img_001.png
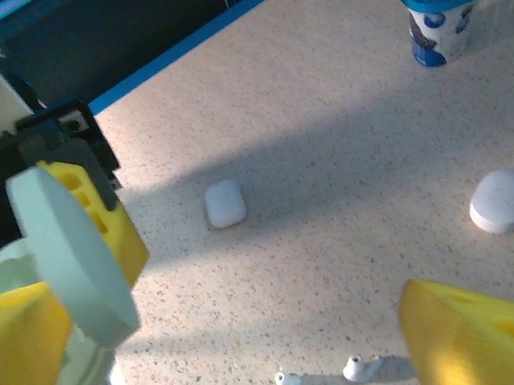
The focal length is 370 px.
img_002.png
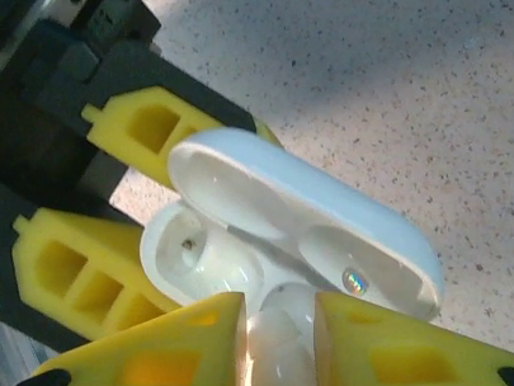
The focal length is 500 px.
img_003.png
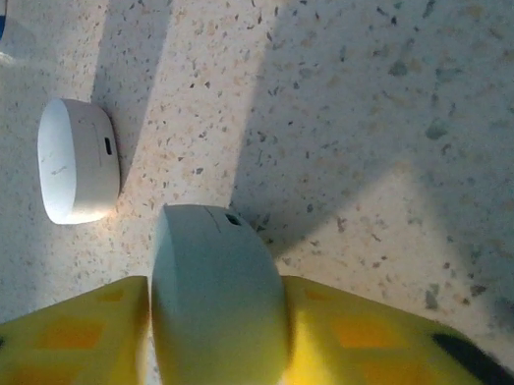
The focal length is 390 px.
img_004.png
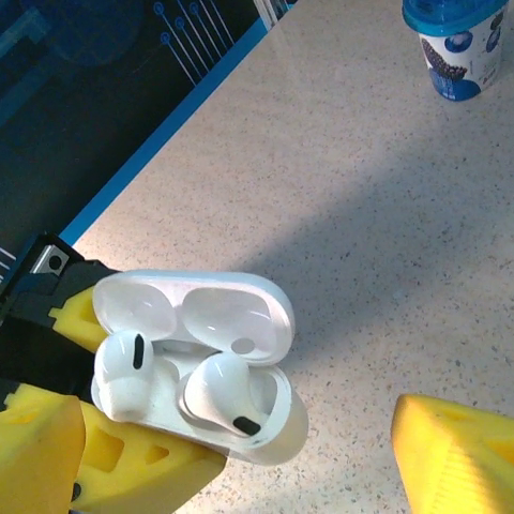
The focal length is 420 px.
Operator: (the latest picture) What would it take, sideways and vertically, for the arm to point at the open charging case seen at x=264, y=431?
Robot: Right: 1 cm and down: 1 cm.
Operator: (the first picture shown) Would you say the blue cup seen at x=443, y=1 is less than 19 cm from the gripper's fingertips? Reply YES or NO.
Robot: NO.
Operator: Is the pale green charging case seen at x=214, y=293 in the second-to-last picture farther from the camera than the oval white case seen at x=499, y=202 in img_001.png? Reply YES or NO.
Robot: NO.
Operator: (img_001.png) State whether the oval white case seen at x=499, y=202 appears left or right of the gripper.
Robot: Right.
